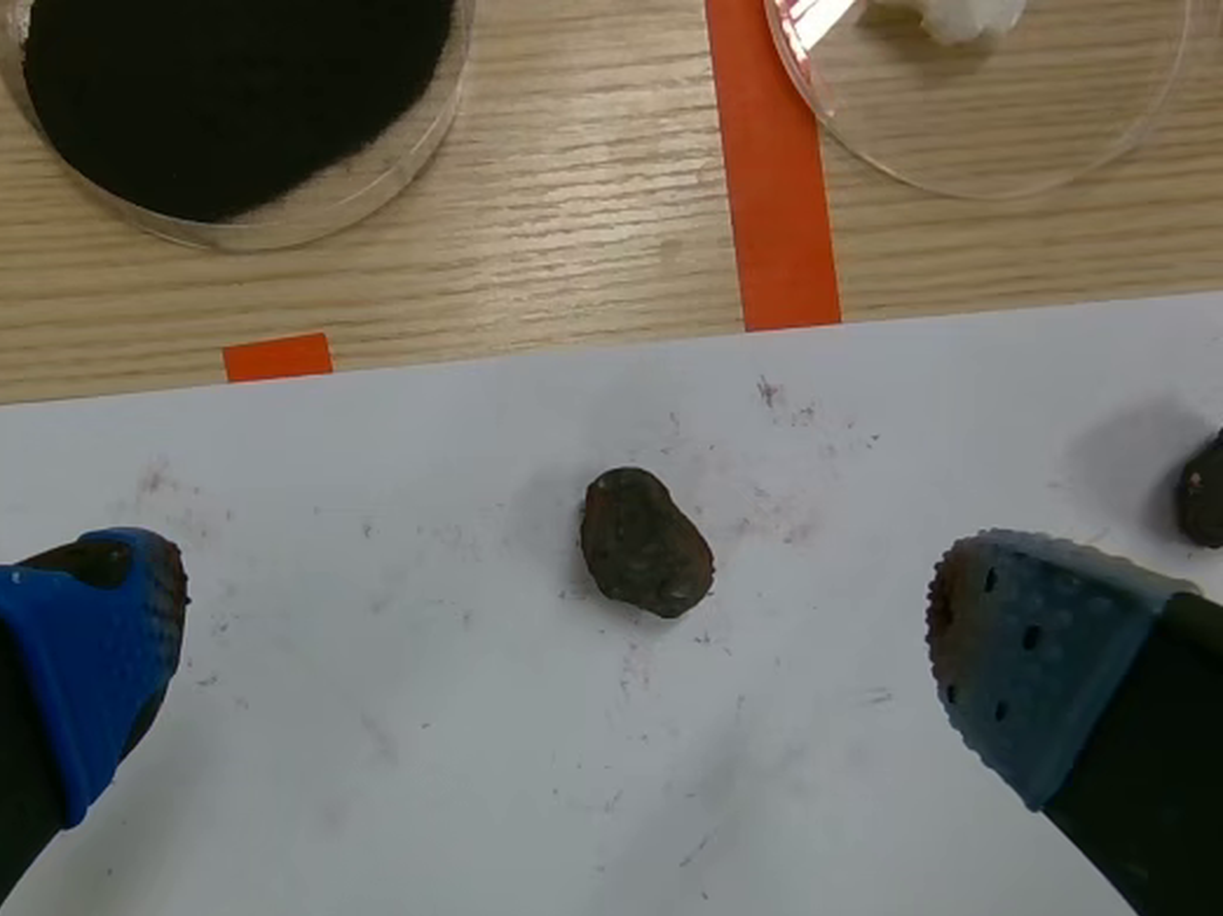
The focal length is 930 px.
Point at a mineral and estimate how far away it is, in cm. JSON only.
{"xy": [645, 542], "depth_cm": 15.5}
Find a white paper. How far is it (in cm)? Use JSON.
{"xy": [427, 893], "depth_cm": 17.5}
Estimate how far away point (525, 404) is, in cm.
18.1
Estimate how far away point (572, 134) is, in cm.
18.4
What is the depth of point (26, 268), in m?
0.177
